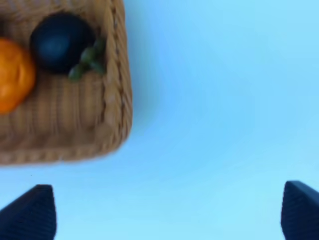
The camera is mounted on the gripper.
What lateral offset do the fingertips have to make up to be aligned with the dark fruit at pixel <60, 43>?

left by 0.090 m

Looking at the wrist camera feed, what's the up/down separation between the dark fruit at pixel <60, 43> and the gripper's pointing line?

up by 0.029 m

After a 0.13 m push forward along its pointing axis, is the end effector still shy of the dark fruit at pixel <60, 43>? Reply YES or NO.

YES

